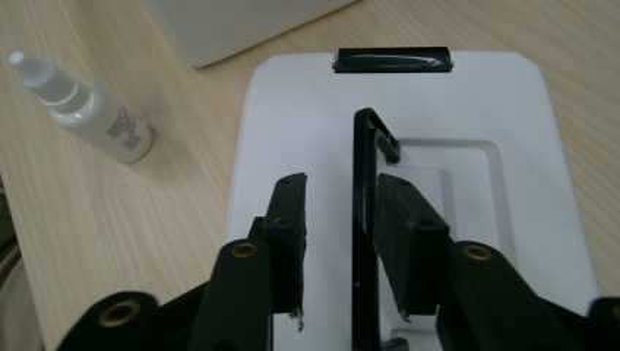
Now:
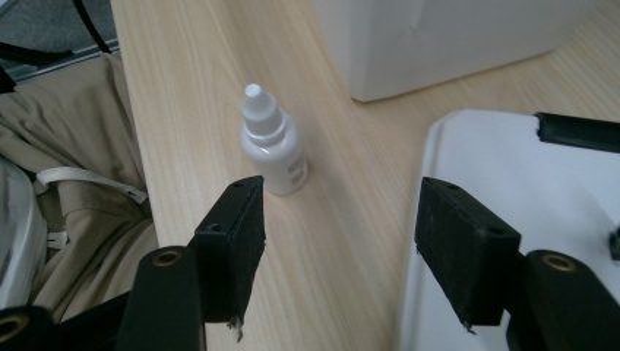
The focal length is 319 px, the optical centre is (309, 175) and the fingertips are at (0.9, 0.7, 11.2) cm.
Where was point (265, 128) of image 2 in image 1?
[56, 94]
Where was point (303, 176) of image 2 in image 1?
[142, 141]
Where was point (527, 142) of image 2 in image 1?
[331, 78]
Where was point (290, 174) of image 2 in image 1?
[116, 139]
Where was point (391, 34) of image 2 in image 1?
out of view
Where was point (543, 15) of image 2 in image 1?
out of view
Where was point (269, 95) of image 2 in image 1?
[44, 62]
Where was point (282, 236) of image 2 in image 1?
[131, 199]
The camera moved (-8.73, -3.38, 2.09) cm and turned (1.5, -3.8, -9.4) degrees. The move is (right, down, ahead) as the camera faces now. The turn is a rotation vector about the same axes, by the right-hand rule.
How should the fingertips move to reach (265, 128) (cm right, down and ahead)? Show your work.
In image 1: (56, 94)
Lens distortion: small
Corrected for the turn = (56, 94) rotated by (-1.5, 3.8, 9.4) degrees = (105, 70)
Shift in x = 105 - 265 = -160 px
Pixels from centre = 105 - 309 = -204 px
Depth = (focal length · move right - pixels from centre · move ahead) / shift = (319 · (-8.73) - (-204) · 2.09) / (-160) = (-2784.87 - (-426.36)) / (-160) = -2358.51 / (-160) = 14.7 cm
Right of the camera = (x - centre x) · depth / focal length = (265 - 309) · 14.7 / 319 = -2.0 cm
Down from the camera = (y - centre y) · depth / focal length = (128 - 175) · 14.7 / 319 = -2.2 cm
From the fingertips = (right, down, depth) - fingertips = (-2.0, -2.2, 14.7) - (0.9, 0.7, 11.2) = (-2.9, -2.9, 3.5) cm
If I closed now, would that point be between the fingertips? no
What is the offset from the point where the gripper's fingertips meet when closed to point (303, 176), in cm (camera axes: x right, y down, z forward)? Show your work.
In image 1: (142, 141)
Lens distortion: small
Corrected for the turn = (142, 141) rotated by (-1.5, 3.8, 9.4) degrees = (175, 126)
Shift in x = 175 - 303 = -128 px
Pixels from centre = 175 - 309 = -134 px
Depth = (focal length · move right - pixels from centre · move ahead) / shift = (319 · (-8.73) - (-134) · 2.09) / (-128) = (-2784.87 - (-280.06)) / (-128) = -2504.81 / (-128) = 19.6 cm
Right of the camera = (x - centre x) · depth / focal length = (303 - 309) · 19.6 / 319 = -0.4 cm
Down from the camera = (y - centre y) · depth / focal length = (176 - 175) · 19.6 / 319 = 0.1 cm
From the fingertips = (right, down, depth) - fingertips = (-0.4, 0.1, 19.6) - (0.9, 0.7, 11.2) = (-1.3, -0.6, 8.4) cm
If I closed now, would that point be between the fingertips? no
